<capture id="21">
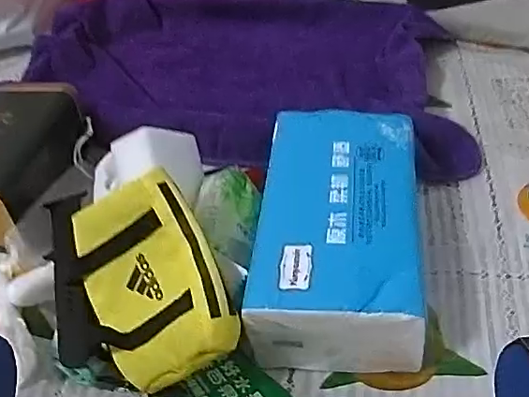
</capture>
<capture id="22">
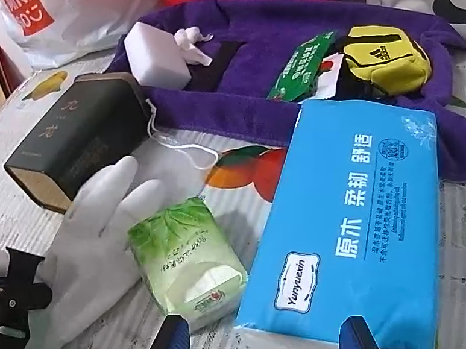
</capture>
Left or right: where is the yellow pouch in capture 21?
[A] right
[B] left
[B] left
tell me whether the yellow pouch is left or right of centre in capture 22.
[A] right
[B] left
[A] right
